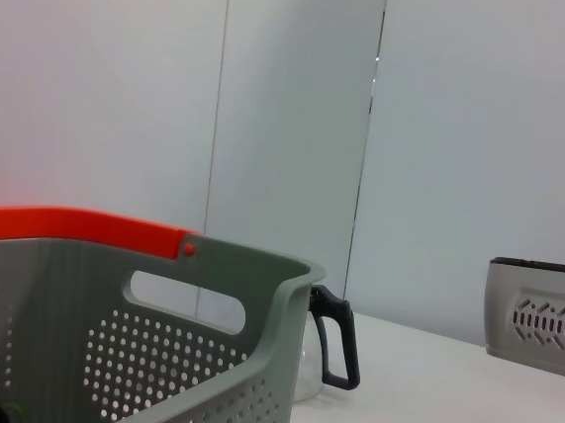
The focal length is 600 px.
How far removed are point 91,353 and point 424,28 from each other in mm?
715

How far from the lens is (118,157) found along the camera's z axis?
54.9 centimetres

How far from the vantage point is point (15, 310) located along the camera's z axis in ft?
1.473

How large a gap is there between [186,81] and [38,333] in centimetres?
28.4

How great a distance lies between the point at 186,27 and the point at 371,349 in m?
0.483

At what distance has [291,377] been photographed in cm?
34.6

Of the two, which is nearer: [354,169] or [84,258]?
[84,258]

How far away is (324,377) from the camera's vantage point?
631mm

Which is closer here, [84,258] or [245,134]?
[84,258]

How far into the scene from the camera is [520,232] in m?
0.897

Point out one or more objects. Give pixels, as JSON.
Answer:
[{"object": "glass jug", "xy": [326, 351]}]

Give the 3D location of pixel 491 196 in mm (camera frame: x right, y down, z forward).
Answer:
(312, -23, 913)

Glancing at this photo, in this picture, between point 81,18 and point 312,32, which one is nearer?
point 81,18

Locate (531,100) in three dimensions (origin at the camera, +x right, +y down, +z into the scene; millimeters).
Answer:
(357, -160, 880)

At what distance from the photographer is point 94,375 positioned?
1.528 feet

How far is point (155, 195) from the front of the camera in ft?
1.967

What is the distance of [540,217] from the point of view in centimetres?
88.4

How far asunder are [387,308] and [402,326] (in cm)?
5.1
